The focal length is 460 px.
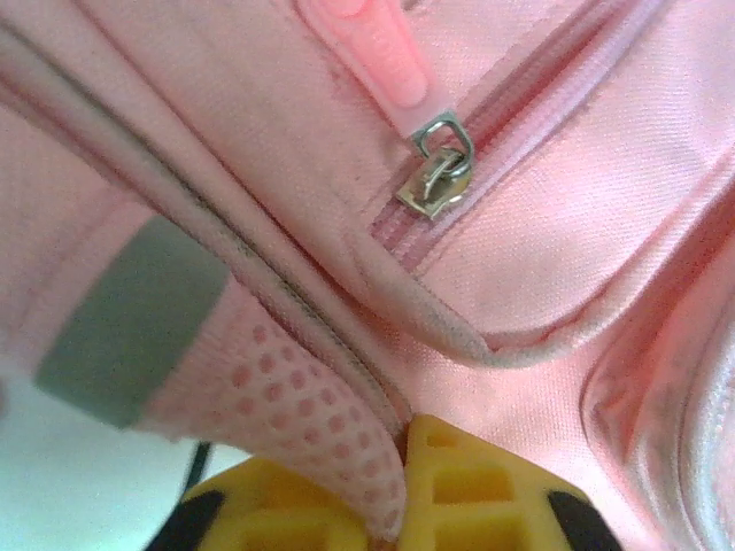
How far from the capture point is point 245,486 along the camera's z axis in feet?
0.21

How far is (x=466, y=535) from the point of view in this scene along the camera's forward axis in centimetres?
5.9

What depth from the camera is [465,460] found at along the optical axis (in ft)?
0.24

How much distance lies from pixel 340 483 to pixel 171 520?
2.2cm

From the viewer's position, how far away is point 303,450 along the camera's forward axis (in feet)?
0.18

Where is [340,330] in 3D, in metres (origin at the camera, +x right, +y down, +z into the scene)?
(-0.005, 0.009, 0.083)

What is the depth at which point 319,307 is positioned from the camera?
0.08 meters

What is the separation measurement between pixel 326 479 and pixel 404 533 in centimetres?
1.2

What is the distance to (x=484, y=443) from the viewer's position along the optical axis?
78 mm

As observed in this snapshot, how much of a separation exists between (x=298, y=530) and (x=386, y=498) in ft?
0.04

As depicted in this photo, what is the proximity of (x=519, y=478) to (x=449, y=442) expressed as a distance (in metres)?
0.01

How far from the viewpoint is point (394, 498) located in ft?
0.19

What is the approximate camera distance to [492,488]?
0.07 meters

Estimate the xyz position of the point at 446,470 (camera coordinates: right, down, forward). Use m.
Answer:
(0.013, 0.030, 0.071)

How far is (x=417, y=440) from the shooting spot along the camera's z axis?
79 mm

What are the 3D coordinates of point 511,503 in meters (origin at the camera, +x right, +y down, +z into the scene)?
(0.020, 0.030, 0.061)
